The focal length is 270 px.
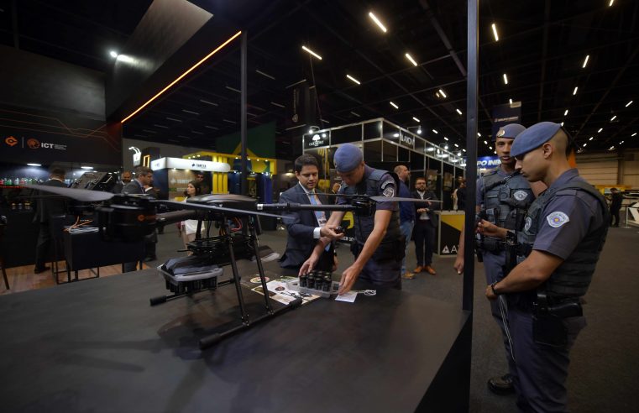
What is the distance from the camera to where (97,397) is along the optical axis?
611 millimetres

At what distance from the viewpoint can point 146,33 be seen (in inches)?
182

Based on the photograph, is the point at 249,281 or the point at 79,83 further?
the point at 79,83

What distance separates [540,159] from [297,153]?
30.5ft

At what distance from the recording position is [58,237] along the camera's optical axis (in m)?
3.87

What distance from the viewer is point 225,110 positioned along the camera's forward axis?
1207 centimetres

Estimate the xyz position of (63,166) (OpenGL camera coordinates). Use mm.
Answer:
(-6170, 961, -6543)

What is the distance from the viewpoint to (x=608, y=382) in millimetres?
1815

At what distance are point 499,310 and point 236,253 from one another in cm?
175

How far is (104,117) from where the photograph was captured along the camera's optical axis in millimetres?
7059

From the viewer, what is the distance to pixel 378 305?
1121mm

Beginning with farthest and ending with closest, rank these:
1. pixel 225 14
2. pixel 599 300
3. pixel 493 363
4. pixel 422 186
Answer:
pixel 422 186 > pixel 599 300 > pixel 225 14 > pixel 493 363

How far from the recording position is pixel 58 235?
3822 mm

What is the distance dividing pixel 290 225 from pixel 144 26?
5.32 metres

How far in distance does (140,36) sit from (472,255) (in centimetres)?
629

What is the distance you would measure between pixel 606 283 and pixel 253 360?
5.43m

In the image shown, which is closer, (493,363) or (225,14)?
(493,363)

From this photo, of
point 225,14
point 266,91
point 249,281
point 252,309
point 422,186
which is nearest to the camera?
point 252,309

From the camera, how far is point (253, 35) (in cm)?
286

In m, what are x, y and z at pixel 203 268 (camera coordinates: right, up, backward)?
(-0.39, -0.21, -0.92)

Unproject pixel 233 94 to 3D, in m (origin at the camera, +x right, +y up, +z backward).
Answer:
(-3.24, 4.24, -10.27)

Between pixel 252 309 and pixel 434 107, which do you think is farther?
pixel 434 107

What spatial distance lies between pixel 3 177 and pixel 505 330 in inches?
350
